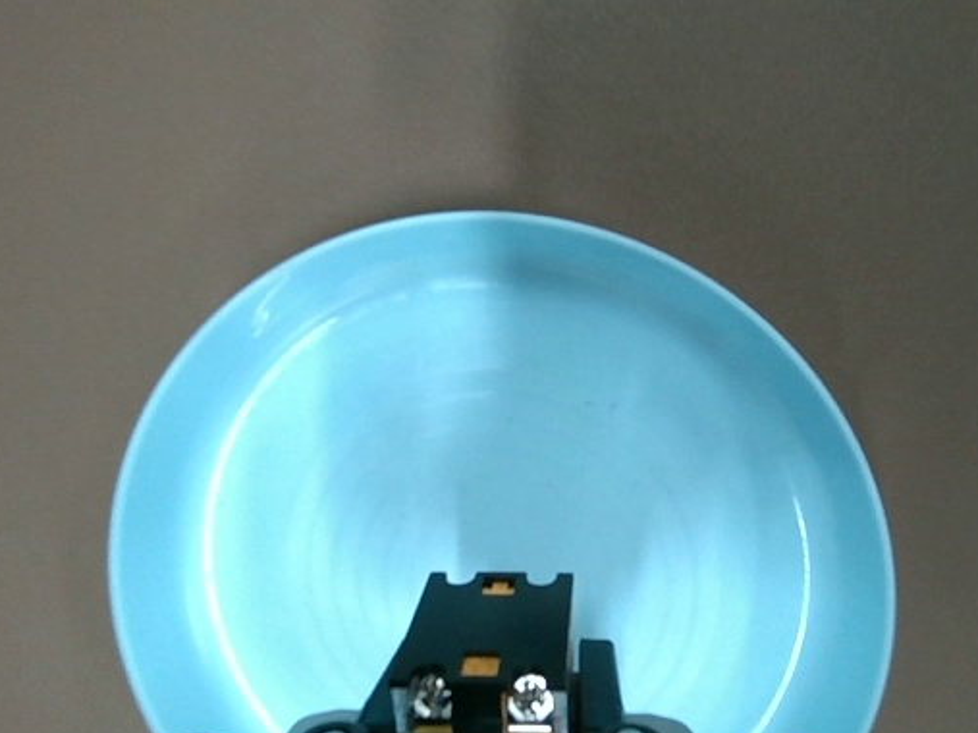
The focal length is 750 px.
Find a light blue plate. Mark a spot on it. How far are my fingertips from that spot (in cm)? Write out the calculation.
Where the fingertips would meet: pixel (503, 707), depth: about 16.4 cm
Light blue plate: pixel (460, 396), depth: about 17.9 cm
Ahead = object depth - fingertip depth = 17.9 - 16.4 = 1.5 cm
Right of the fingertips: about -1.1 cm
Down from the fingertips: about -6.9 cm
Straight-line distance = sqrt(ahead^2 + right^2 + down^2) = sqrt(1.5^2 + (-1.1)^2 + (-6.9)^2) = 7.1 cm
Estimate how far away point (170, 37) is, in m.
0.173
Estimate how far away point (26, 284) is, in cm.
18.8
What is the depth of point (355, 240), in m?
0.161
